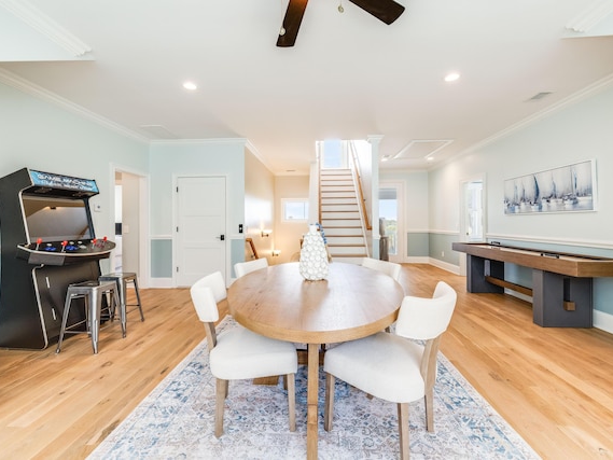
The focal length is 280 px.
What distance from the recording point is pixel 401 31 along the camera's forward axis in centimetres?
204

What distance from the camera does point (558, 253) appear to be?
10.5ft

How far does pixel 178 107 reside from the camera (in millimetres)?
3343

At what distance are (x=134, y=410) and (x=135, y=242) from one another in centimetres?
375

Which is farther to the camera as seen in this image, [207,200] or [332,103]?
[207,200]

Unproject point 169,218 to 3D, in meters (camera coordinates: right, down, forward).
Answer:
(-2.31, -0.20, 4.65)

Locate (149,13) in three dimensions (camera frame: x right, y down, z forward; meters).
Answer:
(-1.06, -1.46, 1.86)

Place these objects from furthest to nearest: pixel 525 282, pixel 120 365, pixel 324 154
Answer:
pixel 324 154
pixel 525 282
pixel 120 365

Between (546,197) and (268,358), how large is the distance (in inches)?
160

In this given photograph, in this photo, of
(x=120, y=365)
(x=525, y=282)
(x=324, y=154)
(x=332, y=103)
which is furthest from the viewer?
(x=324, y=154)

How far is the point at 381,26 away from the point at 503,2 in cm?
76

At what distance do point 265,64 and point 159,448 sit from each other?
2.81m

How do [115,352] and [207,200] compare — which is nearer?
[115,352]

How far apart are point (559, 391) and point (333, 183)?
6349 millimetres

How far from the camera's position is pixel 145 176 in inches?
179

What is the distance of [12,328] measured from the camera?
242 centimetres

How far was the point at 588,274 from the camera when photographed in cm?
251

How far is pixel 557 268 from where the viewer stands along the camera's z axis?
2.72 meters

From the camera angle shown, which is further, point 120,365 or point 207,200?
point 207,200

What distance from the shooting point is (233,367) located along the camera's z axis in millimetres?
1377

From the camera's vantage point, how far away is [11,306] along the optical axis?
241cm

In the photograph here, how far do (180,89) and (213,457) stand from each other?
3.16m

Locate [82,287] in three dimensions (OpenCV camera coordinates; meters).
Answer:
(-2.02, 0.52, 2.49)
